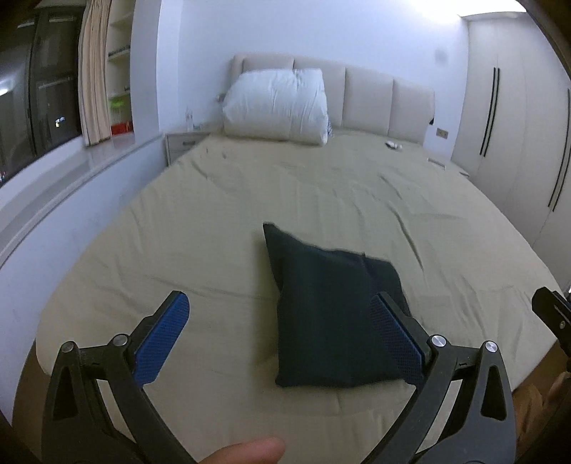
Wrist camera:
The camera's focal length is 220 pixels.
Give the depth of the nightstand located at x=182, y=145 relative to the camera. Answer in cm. 146cm.
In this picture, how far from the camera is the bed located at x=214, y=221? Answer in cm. 52cm.
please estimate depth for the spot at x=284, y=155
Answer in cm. 94cm.
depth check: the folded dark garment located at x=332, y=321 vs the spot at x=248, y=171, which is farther The spot at x=248, y=171.
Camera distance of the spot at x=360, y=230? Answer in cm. 55cm.
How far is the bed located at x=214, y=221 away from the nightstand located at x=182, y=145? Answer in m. 1.28m.
